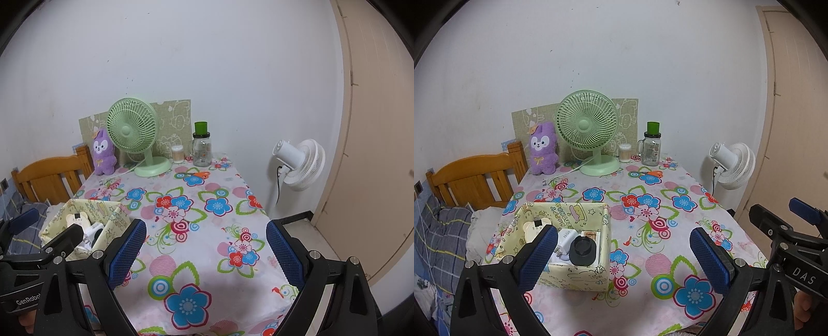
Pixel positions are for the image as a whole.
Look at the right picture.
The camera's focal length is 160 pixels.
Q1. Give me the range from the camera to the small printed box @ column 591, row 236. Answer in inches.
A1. The camera is 12.9in from the small printed box @ column 591, row 236.

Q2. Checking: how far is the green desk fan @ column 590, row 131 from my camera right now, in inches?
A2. Roughly 19.2in.

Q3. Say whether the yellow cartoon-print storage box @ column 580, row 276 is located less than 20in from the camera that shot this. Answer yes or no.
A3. Yes.

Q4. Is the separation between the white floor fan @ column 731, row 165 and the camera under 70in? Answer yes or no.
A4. Yes.

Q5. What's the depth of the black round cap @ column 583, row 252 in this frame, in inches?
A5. Looks like 10.8in.

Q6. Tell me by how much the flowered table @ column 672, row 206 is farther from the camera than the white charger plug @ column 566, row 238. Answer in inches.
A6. By about 6.1in.

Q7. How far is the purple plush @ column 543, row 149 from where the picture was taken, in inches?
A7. I'd say 23.3in.

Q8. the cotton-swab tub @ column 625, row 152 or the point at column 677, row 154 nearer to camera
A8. I'd say the cotton-swab tub @ column 625, row 152.

